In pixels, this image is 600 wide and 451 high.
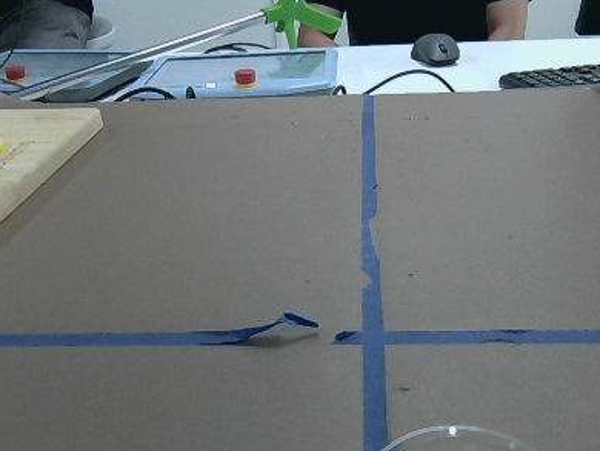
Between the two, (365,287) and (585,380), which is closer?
(585,380)

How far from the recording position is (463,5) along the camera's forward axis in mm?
1556

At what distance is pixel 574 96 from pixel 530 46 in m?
0.66

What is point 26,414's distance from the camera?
0.29 metres

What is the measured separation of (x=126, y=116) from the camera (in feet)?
2.16

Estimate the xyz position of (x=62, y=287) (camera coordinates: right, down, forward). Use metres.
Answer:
(-0.128, 0.033, 0.383)

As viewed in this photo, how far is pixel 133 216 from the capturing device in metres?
0.46

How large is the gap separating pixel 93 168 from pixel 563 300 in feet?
1.16

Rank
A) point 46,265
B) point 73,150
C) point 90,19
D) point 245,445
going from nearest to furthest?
point 245,445
point 46,265
point 73,150
point 90,19

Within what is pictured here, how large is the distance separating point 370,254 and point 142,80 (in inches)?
29.81

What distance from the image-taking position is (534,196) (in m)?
0.46

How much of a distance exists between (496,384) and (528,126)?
0.34m

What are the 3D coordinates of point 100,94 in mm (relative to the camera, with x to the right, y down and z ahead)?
(-299, -196, 1088)

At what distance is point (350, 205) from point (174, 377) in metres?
0.19

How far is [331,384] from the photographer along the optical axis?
0.30 m

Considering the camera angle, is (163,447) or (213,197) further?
(213,197)

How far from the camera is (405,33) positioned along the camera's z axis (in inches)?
63.33

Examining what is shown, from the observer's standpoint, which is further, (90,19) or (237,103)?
(90,19)

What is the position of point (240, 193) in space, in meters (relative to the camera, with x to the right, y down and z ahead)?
(-0.040, -0.022, 0.486)

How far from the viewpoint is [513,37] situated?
1541 millimetres

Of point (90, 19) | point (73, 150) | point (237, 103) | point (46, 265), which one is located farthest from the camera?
point (90, 19)

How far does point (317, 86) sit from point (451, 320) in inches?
27.56

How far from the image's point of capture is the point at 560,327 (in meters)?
0.33
